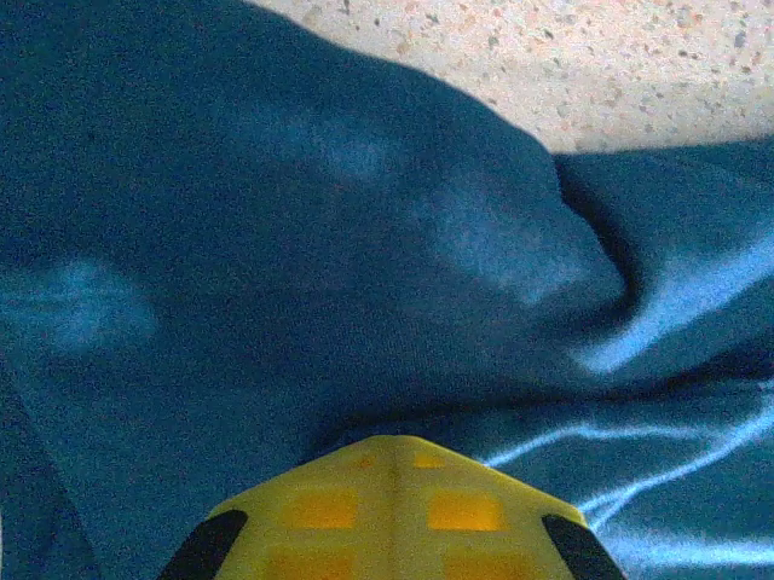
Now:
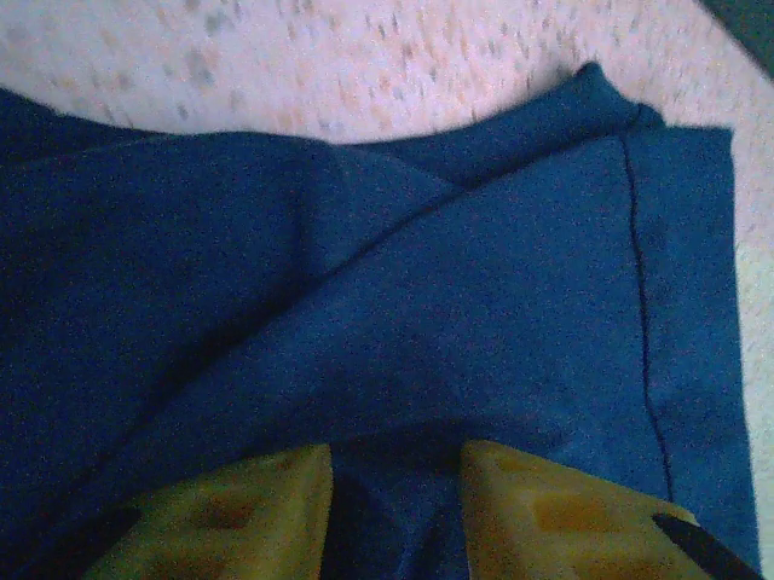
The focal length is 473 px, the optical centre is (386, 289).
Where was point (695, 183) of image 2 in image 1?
out of view
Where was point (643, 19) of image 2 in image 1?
out of view
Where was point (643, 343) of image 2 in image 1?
out of view
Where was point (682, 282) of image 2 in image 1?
out of view
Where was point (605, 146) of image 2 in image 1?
out of view
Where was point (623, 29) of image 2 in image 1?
out of view
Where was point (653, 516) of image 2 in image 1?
on the gripper
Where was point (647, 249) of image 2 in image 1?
out of view
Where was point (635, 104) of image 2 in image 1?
out of view
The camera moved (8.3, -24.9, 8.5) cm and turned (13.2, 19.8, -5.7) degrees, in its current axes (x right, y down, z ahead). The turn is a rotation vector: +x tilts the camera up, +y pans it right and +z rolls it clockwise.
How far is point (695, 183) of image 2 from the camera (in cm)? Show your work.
In image 1: out of view, so can't triangulate
Depth ~ 16.1 cm
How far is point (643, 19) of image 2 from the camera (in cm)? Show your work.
In image 1: out of view, so can't triangulate
Depth ~ 16.0 cm
